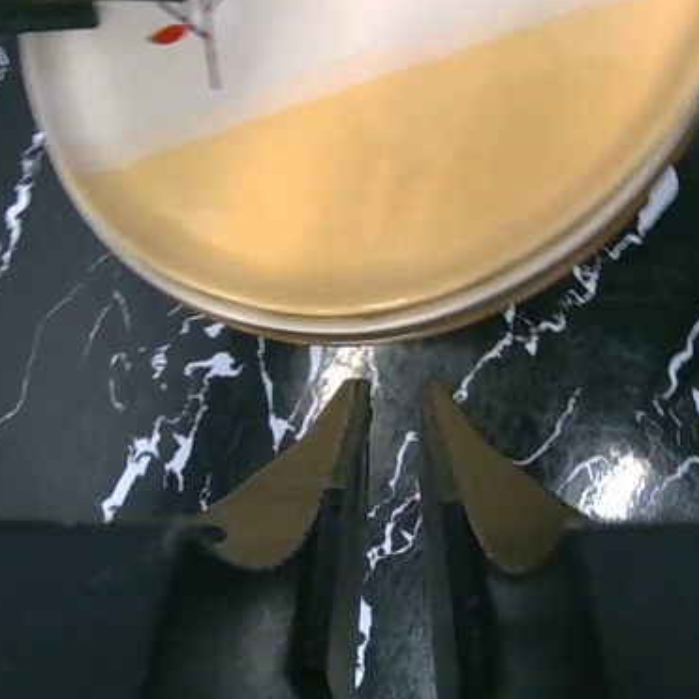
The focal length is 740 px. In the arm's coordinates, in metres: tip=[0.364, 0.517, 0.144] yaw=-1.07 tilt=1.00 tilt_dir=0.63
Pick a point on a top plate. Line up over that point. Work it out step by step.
Top plate: pixel (436, 55)
Spot straight below the gripper: (466, 392)
Gap right in the image ≈ 0.005 m, after correcting for the viewing angle (in raw pixels, the point is left of the landing spot)
Gap up in the image ≈ 0.090 m
Image right, in the arm's axes = (cos(yaw), sin(yaw)) = (cos(-1.07), sin(-1.07)) = (0.480, -0.877)
Image up, in the arm's axes = (-sin(yaw), cos(yaw)) = (0.877, 0.480)
Move = gap right · image right + gap up · image up = 0.005 · (0.480, -0.877) + 0.090 · (0.877, 0.480) = (0.081, 0.039) m
Goal = tip + move = (0.364, 0.517) + (0.081, 0.039) = (0.445, 0.556) m
Distance to move = √(0.081² + 0.039²) = 0.090 m
Lined up before the move (within 0.02 m)? 0.090 ≥ 0.02, so no
